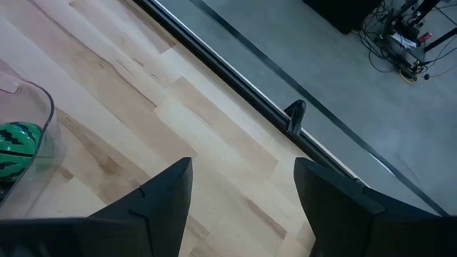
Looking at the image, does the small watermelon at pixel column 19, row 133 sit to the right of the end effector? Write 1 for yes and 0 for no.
0
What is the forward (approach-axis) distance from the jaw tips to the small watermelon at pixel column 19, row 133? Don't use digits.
Twelve centimetres.
